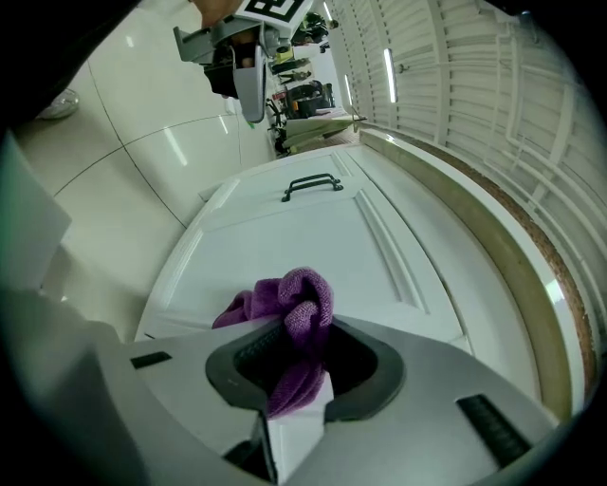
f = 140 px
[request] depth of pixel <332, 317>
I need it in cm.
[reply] 8.9 cm
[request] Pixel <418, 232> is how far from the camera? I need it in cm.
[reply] 15.5 cm
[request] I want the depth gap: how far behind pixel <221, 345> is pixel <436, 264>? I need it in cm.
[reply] 6.9 cm
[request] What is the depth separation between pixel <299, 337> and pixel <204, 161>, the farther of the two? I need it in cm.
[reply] 53.9 cm
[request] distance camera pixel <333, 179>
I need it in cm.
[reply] 28.4 cm
